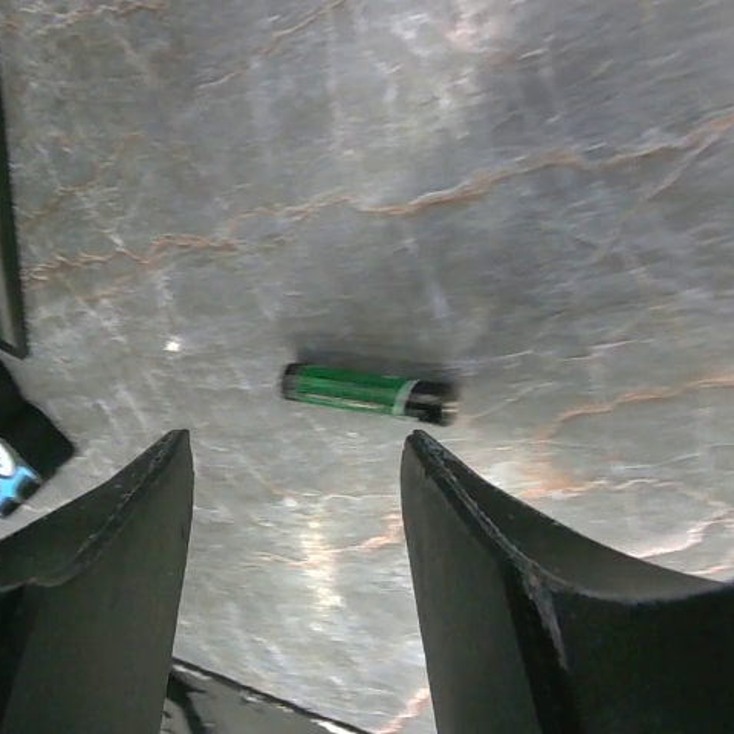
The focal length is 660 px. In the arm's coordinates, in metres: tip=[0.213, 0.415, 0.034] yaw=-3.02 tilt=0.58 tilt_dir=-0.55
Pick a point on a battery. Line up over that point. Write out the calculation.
Battery: at (323, 386)
Spot straight below the gripper: (328, 406)
Error right in the image ≈ -0.002 m
Error up in the image ≈ 0.005 m
Image right, in the arm's axes = (cos(yaw), sin(yaw)) = (cos(-3.02), sin(-3.02)) = (-0.993, -0.121)
Image up, in the arm's axes = (-sin(yaw), cos(yaw)) = (0.121, -0.993)
Move = error right · image right + error up · image up = -0.002 · (-0.993, -0.121) + 0.005 · (0.121, -0.993) = (0.003, -0.005) m
Goal = tip + move = (0.213, 0.415) + (0.003, -0.005) = (0.216, 0.410) m
Distance to move = √(0.003² + (-0.005)²) = 0.006 m
Lined up already (within 0.02 m)? 0.006 < 0.02, so yes
